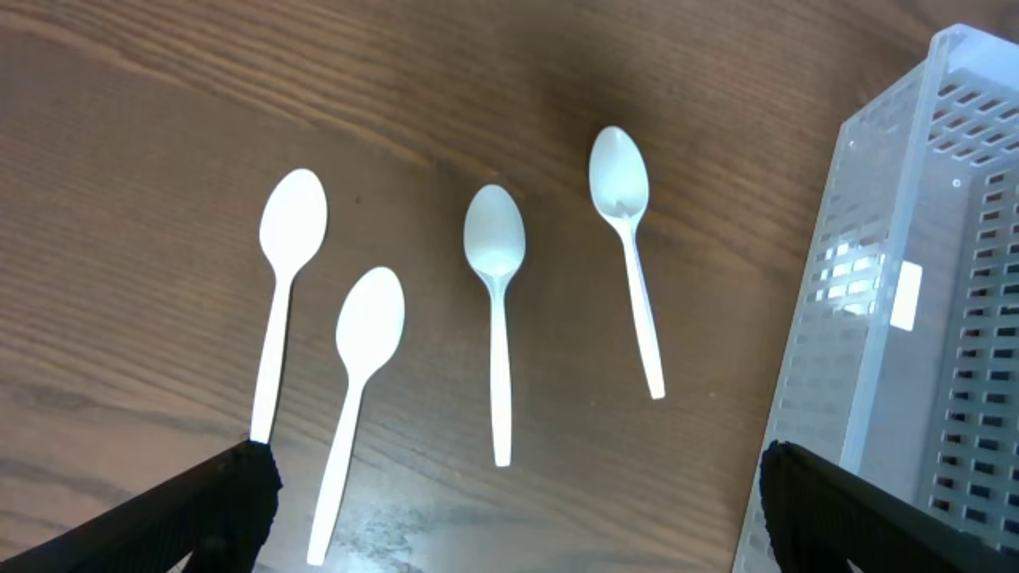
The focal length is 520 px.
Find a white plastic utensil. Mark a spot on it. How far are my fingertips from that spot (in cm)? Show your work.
Where the fingertips would meet: at (508, 470), depth ~ 9.5 cm
White plastic utensil: at (616, 172), depth ~ 32.2 cm
Ahead = object depth - fingertip depth = 32.2 - 9.5 = 22.7 cm
Right of the fingertips ~ 6.6 cm
Down from the fingertips ~ -10.5 cm
Distance = sqrt(ahead**2 + right**2 + down**2) = sqrt(22.7**2 + 6.6**2 + (-10.5)**2) = 25.9 cm
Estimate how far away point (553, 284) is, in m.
0.319
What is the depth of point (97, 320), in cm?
29.2
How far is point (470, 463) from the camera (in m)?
0.300
